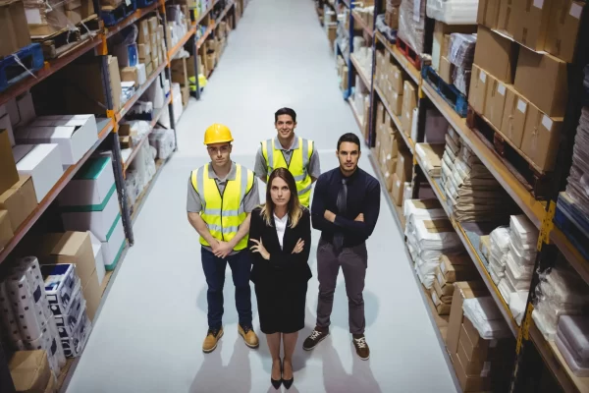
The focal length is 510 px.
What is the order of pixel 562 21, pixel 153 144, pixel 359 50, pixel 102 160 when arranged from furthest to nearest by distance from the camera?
pixel 359 50 → pixel 153 144 → pixel 102 160 → pixel 562 21

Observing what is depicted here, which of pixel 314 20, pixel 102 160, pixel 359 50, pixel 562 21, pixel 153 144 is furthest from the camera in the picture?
pixel 314 20

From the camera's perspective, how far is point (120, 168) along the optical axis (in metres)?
4.67

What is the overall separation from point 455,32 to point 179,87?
5468mm

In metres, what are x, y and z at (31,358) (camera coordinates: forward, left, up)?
(2.99, 1.53, -0.94)

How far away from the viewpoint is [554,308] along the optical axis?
7.48 feet

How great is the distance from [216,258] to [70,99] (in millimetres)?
2177

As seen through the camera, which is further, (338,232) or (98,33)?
(98,33)

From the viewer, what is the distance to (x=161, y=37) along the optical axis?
665 cm

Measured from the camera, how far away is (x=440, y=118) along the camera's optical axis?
4.68 meters

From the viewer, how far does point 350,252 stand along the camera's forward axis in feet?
10.9

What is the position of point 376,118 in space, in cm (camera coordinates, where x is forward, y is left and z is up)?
(704, -113, 107)

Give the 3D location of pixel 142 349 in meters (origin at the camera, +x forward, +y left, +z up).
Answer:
(3.71, 1.10, -1.11)

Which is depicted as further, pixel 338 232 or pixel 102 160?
pixel 102 160

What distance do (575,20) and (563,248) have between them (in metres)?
0.90

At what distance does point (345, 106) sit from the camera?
9.14 metres

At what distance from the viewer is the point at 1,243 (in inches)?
104

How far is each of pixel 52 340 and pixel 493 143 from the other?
119 inches

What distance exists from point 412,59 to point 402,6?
0.55 metres

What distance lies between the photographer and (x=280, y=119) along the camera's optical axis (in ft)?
12.3

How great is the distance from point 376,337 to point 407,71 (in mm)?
2564

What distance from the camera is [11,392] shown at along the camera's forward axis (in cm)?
260

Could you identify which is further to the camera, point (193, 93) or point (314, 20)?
point (314, 20)
